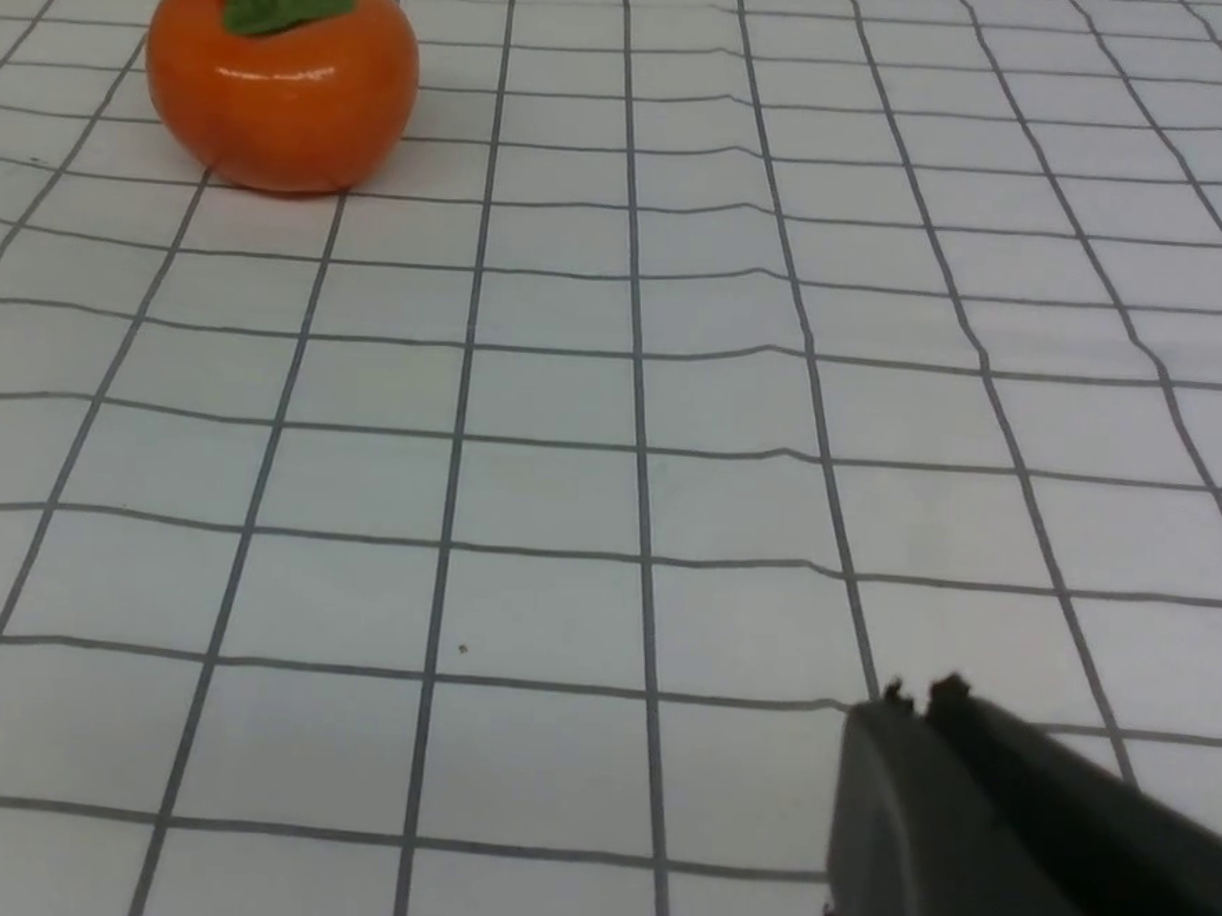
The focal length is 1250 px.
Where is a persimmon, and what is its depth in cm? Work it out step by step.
Position in the image: (280, 87)
Edges: (148, 82), (418, 82)
Apparent size = 418 - 148 = 270 px
Physical size ~ 8.4 cm
Distance from the camera = focal length * physical size / apparent size = 1250 * 8.4 / 270 = 38.9 cm
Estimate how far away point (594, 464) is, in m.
0.32
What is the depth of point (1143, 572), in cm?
29.5
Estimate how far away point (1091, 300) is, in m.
0.37
